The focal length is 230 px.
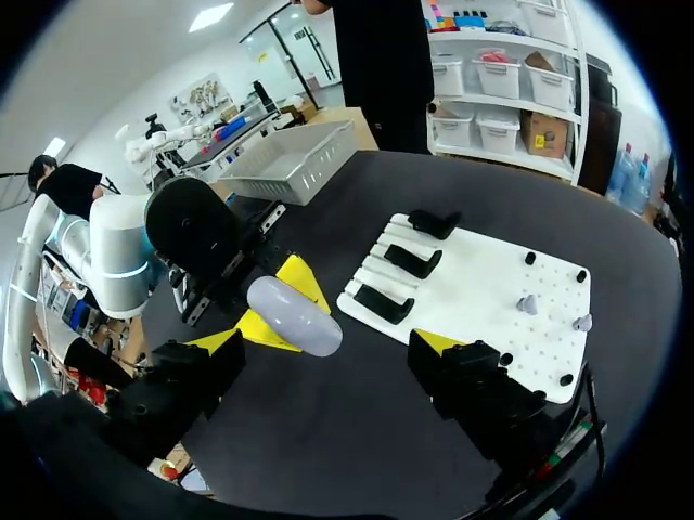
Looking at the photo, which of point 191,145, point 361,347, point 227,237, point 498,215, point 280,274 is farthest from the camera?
point 191,145

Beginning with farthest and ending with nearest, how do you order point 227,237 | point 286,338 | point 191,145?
point 191,145, point 227,237, point 286,338

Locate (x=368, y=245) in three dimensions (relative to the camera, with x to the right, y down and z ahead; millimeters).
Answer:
(48, -10, 313)

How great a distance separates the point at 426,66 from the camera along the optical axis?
53.2 centimetres

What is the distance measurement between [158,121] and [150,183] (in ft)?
8.792

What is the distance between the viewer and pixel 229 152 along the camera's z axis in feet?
4.621

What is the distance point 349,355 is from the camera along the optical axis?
0.226 metres

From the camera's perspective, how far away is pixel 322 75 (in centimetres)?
328.1

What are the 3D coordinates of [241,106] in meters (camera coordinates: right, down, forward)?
(-1.853, -2.946, 3.662)

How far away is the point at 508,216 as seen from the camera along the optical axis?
0.800 ft

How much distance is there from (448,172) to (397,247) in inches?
8.02

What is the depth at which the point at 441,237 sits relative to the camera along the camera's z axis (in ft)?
0.828

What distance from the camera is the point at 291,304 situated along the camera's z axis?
0.109 m

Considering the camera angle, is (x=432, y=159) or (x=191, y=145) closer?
(x=432, y=159)

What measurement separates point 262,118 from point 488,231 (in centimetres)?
184.3

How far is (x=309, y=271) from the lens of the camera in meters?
0.153

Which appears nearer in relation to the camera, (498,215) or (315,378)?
(315,378)

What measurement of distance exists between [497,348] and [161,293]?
674 mm

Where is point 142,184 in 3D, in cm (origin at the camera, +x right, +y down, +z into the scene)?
(-164.0, -58.7, 139.7)

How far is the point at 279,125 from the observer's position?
10.690 ft

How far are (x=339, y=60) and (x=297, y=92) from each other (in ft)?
14.092

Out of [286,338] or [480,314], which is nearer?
[286,338]

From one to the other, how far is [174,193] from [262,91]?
4113 mm
